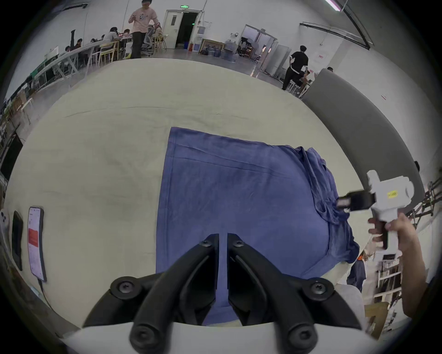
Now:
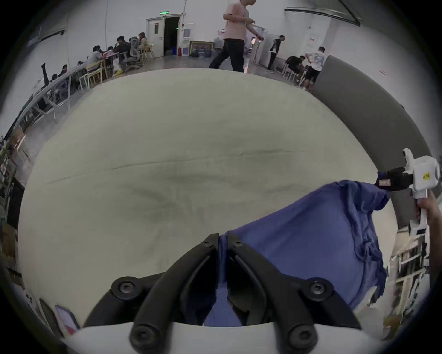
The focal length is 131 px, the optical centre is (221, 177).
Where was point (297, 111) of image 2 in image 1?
[278, 105]
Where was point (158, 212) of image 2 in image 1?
[154, 129]
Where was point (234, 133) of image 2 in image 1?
[217, 103]
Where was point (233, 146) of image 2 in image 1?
[214, 109]
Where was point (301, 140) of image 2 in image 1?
[272, 119]
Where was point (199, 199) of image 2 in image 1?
[183, 127]
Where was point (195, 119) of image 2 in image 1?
[192, 92]
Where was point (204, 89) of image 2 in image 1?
[203, 77]
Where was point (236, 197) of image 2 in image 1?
[207, 131]
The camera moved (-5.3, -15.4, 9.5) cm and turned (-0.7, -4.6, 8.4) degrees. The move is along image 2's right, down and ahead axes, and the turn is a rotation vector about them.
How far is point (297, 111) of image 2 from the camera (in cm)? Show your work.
Same point in image 1: (278, 105)
Lens distortion: too large to triangulate
Estimated depth ~ 51.6 cm
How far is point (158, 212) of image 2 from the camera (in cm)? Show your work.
Same point in image 1: (154, 129)
Lens distortion: too large to triangulate
Estimated depth ~ 19.3 cm
